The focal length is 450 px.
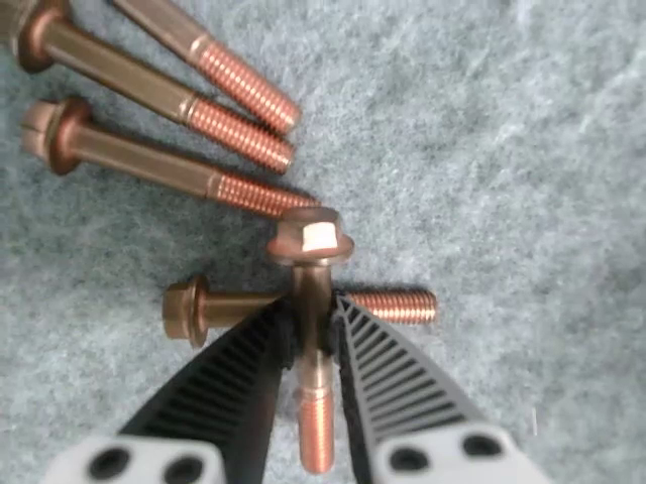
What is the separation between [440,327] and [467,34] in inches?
3.08

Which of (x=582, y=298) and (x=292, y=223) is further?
(x=582, y=298)

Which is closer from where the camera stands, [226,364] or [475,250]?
[226,364]

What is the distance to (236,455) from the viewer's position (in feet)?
0.25

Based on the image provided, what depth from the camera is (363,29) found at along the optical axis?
11.4 centimetres

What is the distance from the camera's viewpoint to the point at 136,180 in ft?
0.41

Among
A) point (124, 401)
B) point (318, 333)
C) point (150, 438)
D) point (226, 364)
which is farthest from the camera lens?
point (124, 401)

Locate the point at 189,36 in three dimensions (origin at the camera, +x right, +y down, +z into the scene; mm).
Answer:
(-32, -48, 108)

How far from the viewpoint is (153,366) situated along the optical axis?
0.454 ft

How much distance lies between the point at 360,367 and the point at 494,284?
5.5 cm

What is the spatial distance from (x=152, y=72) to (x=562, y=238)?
0.375 feet

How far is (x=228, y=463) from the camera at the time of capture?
0.07 meters

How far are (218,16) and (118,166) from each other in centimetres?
4.5

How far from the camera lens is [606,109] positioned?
4.54 inches

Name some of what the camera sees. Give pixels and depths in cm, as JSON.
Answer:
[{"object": "copper bolt", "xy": [311, 241], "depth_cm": 10.6}]

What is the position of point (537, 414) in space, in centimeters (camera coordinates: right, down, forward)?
(6.4, 5.2, 13.6)

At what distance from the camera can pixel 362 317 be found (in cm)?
11.2

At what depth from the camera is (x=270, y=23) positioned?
0.375 feet
